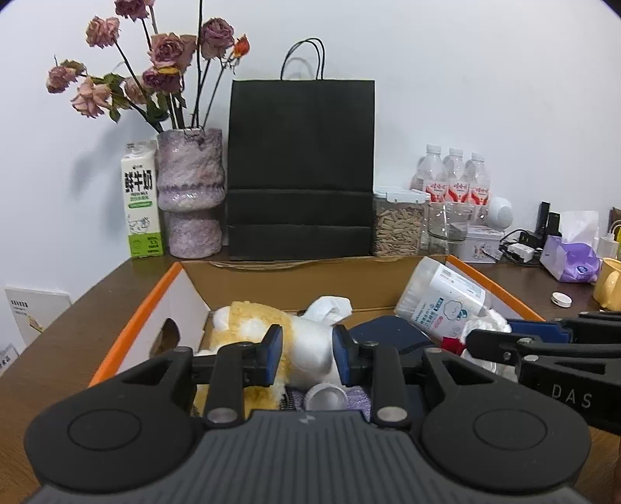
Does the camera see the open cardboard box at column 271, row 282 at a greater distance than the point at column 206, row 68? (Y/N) N
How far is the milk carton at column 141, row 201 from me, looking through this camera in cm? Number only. 49
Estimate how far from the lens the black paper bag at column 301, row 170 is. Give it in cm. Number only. 48
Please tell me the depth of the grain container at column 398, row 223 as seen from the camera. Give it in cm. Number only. 52
